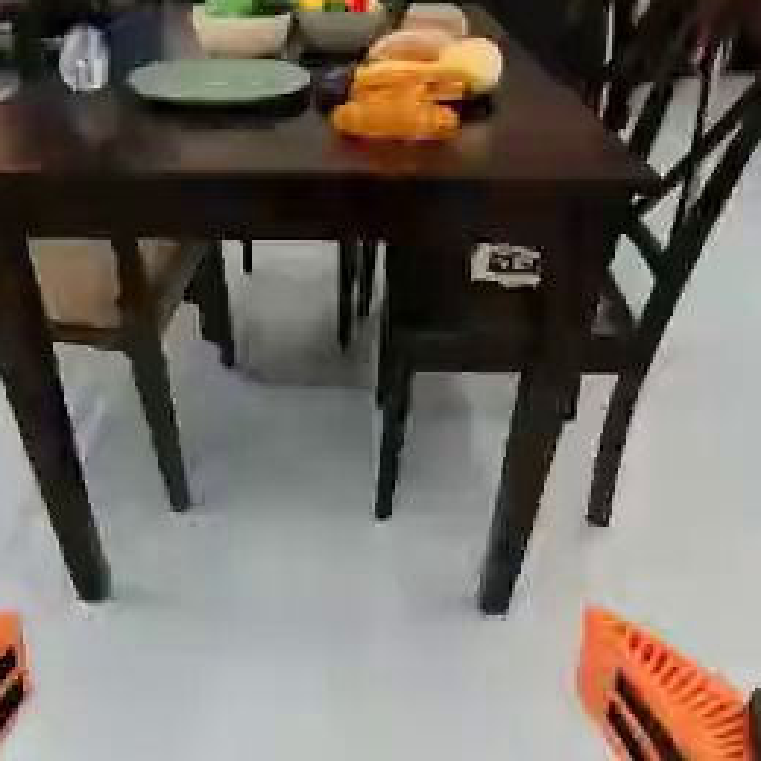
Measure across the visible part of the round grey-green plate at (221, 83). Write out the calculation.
Real size ≈ 23.7 cm
Edge pixels: (130, 83), (308, 83)
Size in the image = 308 - 130 = 178 px
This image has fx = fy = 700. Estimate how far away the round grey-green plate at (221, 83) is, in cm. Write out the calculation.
Distance = focal length * real size / size in the image = 700 * 23.7 / 178 = 93.2 cm
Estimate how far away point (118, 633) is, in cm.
111.5
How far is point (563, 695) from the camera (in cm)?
103.7
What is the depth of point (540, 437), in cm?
91.6
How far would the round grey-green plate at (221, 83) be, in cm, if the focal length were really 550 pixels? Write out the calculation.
Distance = focal length * real size / size in the image = 550 * 23.7 / 178 = 73.2 cm
